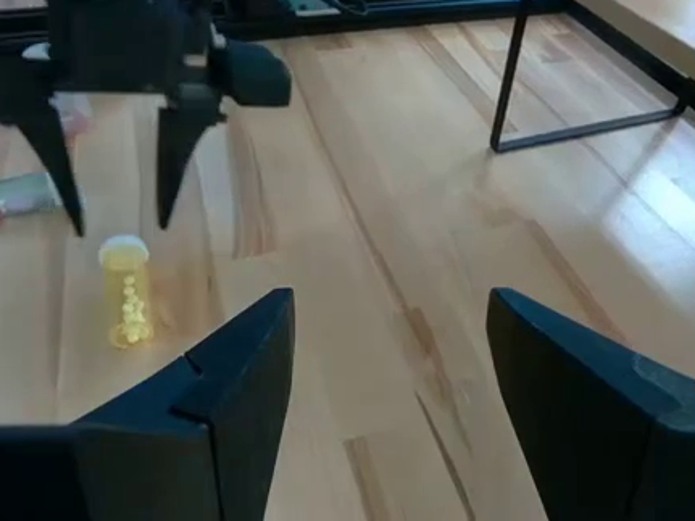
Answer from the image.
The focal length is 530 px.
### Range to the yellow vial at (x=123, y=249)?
roughly 30.2 cm

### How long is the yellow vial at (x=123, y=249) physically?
roughly 6.3 cm

